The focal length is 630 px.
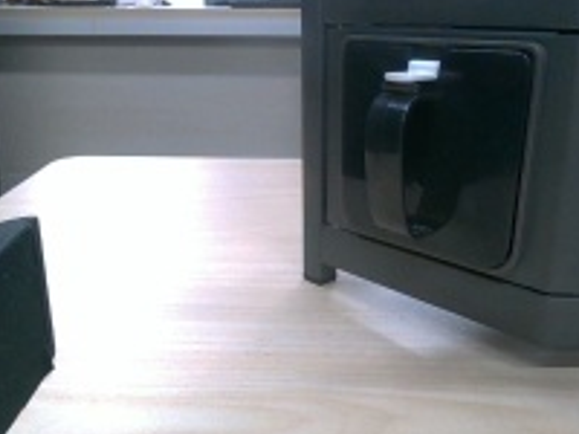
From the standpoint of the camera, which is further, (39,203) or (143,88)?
(143,88)

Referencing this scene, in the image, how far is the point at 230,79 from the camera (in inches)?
63.36

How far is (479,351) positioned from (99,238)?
0.603ft

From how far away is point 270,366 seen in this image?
0.197 metres

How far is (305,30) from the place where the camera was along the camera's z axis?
22.5 centimetres

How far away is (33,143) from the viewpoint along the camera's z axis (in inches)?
66.03

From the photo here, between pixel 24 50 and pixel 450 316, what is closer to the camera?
pixel 450 316

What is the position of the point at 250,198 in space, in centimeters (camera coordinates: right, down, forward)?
(-2.3, -1.1, 37.6)

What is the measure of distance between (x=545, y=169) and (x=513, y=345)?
2.61 inches

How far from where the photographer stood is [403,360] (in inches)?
7.91

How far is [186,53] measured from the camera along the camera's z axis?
1.590 meters

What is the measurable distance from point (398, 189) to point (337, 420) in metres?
0.067

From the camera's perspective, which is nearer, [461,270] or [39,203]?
[461,270]

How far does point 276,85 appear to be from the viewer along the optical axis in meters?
1.609

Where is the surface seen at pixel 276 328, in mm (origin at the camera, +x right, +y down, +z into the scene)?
(-5, 39, 220)

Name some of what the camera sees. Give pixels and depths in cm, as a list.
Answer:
- black latch handle [406, 166]: 18.1 cm

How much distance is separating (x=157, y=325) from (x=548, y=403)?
127 mm

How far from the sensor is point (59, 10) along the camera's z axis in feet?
5.064
